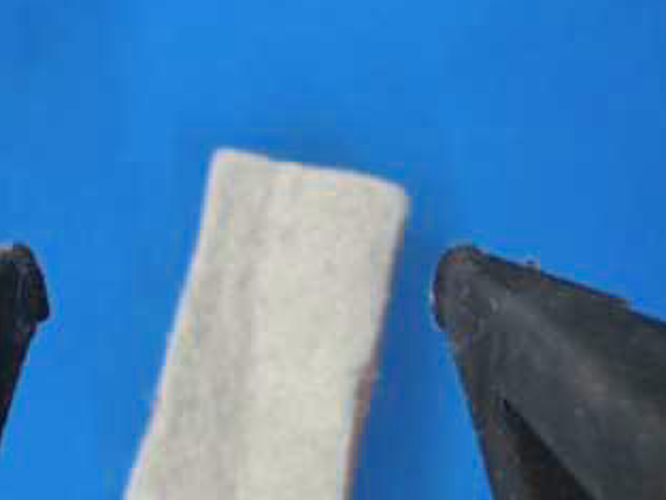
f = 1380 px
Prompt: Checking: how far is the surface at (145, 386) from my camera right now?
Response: 39.1cm.

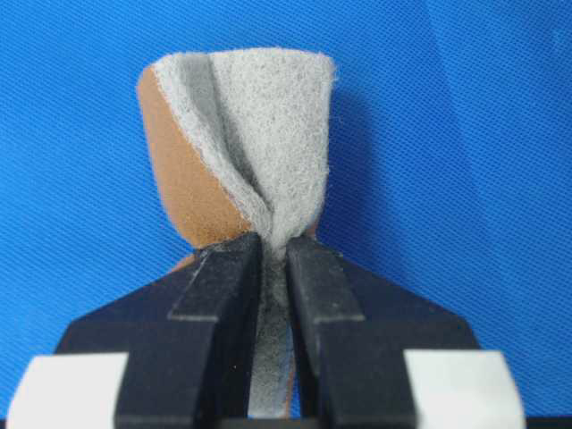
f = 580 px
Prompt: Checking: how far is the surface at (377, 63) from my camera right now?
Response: 19.4cm.

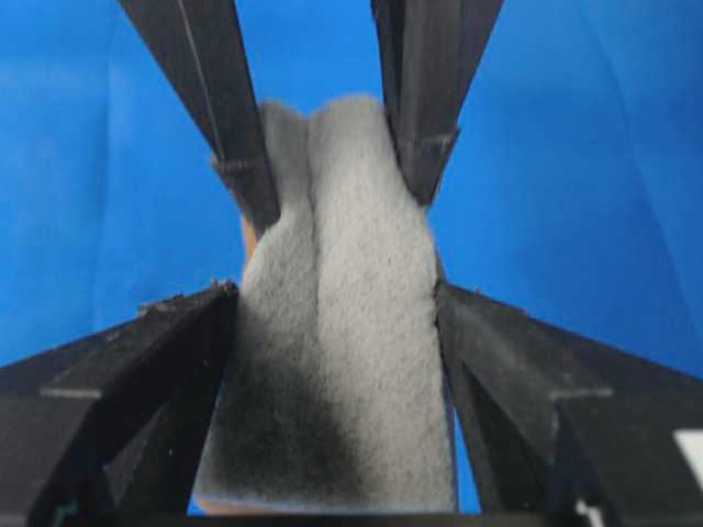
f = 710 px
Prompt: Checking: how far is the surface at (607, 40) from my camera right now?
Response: 43.4cm.

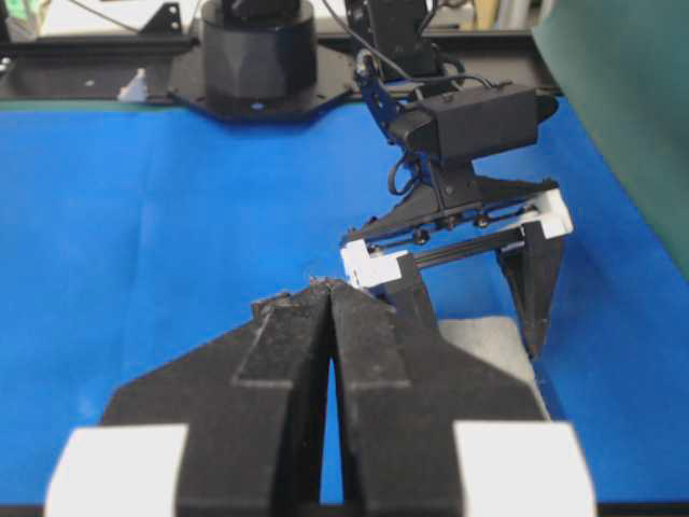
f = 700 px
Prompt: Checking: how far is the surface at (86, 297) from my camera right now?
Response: 52.7cm.

